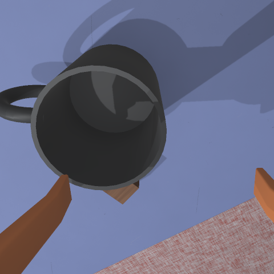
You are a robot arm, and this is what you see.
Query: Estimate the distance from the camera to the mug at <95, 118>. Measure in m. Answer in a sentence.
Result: Along the camera's viewing axis, the mug at <95, 118> is 0.270 m out.
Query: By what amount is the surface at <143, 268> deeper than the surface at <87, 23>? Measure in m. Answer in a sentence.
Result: The surface at <143, 268> is more remote from the camera than the surface at <87, 23> by 1.192 m.
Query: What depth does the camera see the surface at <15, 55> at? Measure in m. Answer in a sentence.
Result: The surface at <15, 55> sits 0.254 m from the camera.
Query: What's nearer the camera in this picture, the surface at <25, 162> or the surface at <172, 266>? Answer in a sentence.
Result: Of the two, the surface at <25, 162> and the surface at <172, 266>, the one nearest the camera is the surface at <25, 162>.
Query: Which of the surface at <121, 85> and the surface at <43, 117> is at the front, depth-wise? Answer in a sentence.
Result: When the surface at <121, 85> and the surface at <43, 117> are compared by distance to the camera, the closer is the surface at <43, 117>.
